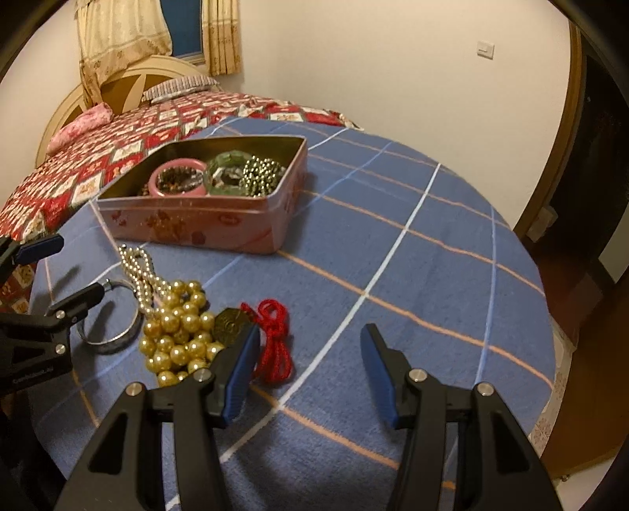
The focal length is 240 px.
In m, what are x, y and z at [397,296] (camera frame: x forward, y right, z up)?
(0.158, 0.063, -0.020)

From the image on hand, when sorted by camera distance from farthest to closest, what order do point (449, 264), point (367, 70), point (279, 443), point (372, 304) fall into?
point (367, 70), point (449, 264), point (372, 304), point (279, 443)

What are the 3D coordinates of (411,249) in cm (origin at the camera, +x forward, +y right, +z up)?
(19.1, 8.9, 1.6)

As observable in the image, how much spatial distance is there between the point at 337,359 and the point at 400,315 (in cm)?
5.2

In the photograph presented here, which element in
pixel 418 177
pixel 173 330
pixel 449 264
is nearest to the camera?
pixel 173 330

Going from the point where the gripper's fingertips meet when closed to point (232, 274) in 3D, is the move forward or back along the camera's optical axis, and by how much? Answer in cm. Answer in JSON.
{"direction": "forward", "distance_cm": 4.0}

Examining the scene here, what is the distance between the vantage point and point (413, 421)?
0.061m

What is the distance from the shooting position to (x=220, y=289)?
6.34 inches

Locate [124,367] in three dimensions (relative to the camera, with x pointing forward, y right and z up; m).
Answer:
(0.111, -0.117, -0.064)

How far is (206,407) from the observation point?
0.208ft

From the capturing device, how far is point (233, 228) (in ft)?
0.555

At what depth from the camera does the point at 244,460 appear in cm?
8.3

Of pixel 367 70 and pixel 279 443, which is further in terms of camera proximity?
pixel 367 70

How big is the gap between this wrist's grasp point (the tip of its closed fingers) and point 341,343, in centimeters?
2.2

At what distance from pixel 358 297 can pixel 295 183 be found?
0.381 ft

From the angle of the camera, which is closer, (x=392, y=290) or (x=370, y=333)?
(x=370, y=333)

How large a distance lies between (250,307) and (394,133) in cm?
157.5

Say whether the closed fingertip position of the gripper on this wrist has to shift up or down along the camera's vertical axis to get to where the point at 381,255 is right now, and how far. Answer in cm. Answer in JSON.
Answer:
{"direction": "up", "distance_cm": 4.6}

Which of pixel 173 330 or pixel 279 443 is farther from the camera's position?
pixel 173 330

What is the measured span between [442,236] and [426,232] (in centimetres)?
1.7

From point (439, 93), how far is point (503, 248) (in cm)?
126.4

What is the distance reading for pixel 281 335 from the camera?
0.129 meters

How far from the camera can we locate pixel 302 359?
128 millimetres

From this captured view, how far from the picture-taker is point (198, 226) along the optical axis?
17.1 cm

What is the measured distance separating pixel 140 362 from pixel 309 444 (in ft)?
0.367

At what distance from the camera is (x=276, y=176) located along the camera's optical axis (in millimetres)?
230

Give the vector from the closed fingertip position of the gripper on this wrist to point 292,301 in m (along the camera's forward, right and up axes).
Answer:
(0.026, -0.011, 0.014)
